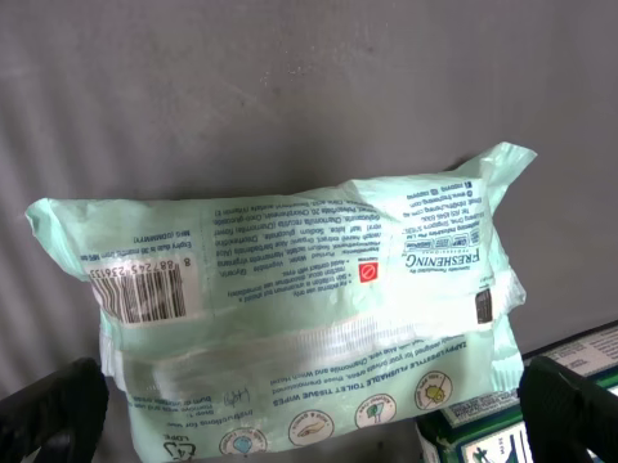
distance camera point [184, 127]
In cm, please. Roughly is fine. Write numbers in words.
Twelve centimetres
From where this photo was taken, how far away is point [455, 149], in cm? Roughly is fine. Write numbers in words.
Thirteen centimetres
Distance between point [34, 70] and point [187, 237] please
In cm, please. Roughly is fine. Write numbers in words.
Seven centimetres
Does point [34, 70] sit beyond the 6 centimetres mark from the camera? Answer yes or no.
Yes
